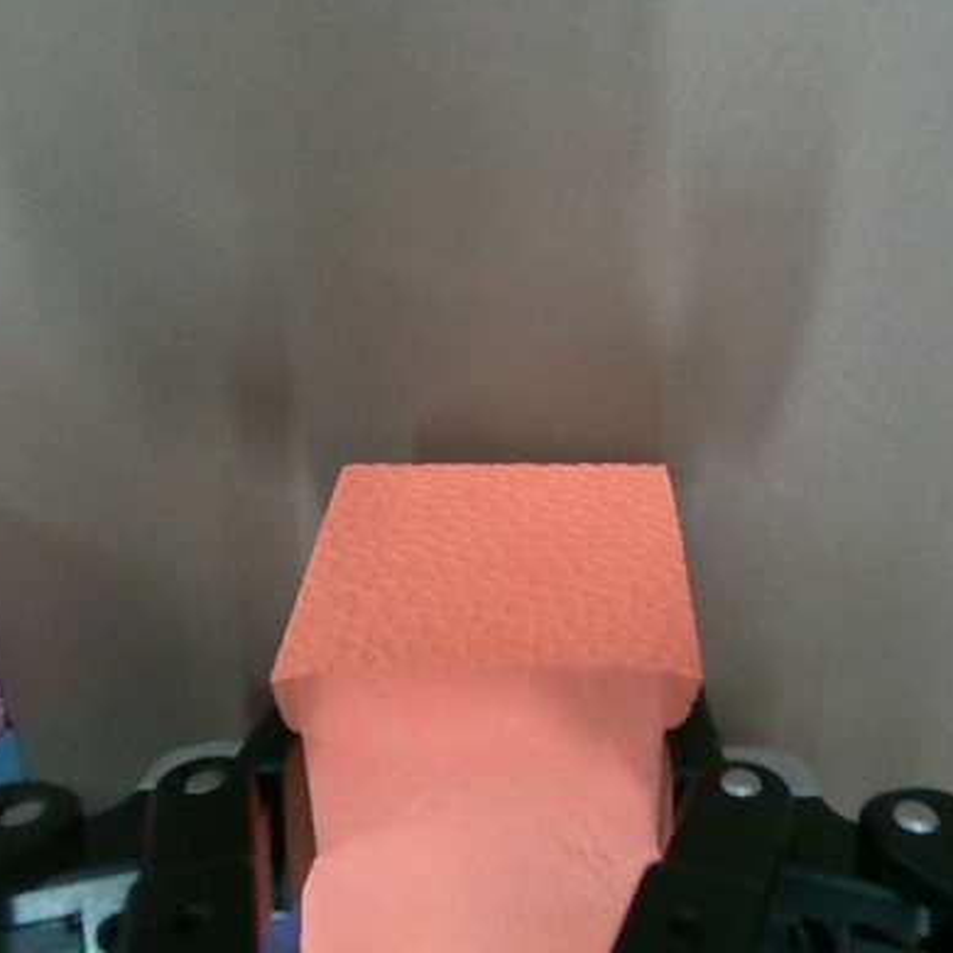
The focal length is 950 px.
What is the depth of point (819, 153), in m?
0.162
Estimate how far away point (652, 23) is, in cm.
15.7
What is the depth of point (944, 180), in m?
0.162
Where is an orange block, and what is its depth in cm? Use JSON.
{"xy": [491, 623], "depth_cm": 12.9}
